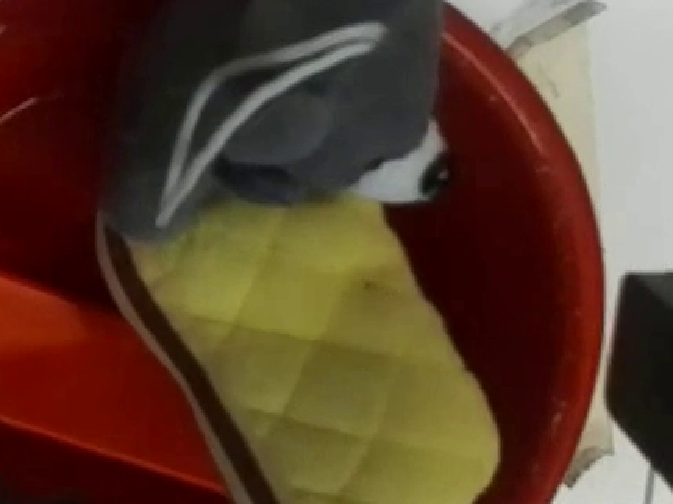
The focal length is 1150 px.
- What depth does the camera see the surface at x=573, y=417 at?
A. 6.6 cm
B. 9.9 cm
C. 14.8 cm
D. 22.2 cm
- D
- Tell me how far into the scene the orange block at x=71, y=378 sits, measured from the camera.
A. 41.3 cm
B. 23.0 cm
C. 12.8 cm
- B
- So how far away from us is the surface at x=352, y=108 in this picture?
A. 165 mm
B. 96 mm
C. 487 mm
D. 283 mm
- A
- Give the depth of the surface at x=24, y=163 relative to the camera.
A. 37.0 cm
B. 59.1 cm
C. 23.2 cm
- C
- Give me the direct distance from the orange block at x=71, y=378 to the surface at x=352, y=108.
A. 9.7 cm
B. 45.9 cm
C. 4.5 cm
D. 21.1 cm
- A
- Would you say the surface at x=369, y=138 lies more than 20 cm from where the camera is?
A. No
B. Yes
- A
